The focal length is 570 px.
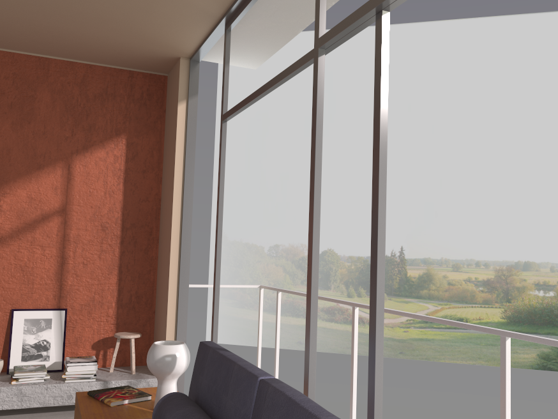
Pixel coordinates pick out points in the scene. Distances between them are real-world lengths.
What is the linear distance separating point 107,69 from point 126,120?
20.5 inches

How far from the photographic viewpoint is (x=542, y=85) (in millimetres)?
20043

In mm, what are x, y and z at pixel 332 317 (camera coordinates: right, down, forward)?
(2060, 4128, 21607)

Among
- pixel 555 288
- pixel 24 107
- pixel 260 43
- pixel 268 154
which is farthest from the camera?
pixel 268 154

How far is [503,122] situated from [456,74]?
8.27 ft

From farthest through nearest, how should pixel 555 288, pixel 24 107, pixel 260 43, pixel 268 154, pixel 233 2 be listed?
pixel 268 154
pixel 555 288
pixel 24 107
pixel 260 43
pixel 233 2

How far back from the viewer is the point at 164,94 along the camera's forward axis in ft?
18.8

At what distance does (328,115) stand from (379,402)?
68.0 feet

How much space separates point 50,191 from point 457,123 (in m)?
18.1

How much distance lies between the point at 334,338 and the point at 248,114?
9.65 m

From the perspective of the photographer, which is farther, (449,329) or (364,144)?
(364,144)

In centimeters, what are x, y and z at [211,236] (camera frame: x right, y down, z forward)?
(-277, 109, 2337)

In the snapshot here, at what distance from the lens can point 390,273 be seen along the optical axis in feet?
69.2

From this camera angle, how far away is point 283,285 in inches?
878

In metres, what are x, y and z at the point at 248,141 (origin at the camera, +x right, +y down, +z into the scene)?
(-1.24, -2.79, 23.24)

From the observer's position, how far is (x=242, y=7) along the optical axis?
3.99 meters

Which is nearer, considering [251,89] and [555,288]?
[555,288]

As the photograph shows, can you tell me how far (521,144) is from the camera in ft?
66.0

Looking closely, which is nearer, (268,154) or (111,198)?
(111,198)

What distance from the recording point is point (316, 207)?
2.63m

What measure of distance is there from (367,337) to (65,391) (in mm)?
17538

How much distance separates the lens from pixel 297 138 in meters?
22.6

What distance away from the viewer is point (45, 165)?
526cm
